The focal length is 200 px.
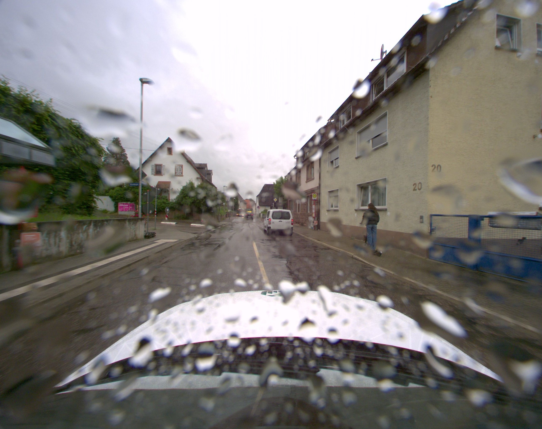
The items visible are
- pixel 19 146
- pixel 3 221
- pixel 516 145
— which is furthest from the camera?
pixel 516 145

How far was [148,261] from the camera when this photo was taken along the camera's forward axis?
6.57m

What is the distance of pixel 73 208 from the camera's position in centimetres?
893

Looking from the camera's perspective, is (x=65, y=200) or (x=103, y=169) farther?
(x=103, y=169)

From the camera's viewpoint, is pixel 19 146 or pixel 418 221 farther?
pixel 418 221

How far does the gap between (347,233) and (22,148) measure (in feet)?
41.5

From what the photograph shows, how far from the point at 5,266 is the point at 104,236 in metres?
3.03

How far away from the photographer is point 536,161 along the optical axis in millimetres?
7608

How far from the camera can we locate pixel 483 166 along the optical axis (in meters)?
7.23

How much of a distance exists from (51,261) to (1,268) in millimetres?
986

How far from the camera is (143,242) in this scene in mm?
9213

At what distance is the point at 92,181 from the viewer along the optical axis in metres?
9.49

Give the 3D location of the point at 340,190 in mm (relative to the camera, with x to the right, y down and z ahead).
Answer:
(4257, -1448, 13232)

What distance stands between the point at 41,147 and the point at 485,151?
12568mm

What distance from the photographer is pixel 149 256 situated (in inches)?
265

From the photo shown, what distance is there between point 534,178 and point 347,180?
23.4 feet

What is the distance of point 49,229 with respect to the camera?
5.47m

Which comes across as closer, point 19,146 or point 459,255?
point 19,146

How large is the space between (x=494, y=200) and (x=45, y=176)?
53.0 ft

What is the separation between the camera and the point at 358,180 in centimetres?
1111

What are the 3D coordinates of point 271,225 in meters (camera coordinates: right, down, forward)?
(-0.22, 0.78, 13.61)

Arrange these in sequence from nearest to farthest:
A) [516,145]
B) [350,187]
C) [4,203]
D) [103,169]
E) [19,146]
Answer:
[19,146]
[4,203]
[516,145]
[103,169]
[350,187]

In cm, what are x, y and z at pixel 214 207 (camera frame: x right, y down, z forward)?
(-820, -77, 2740)
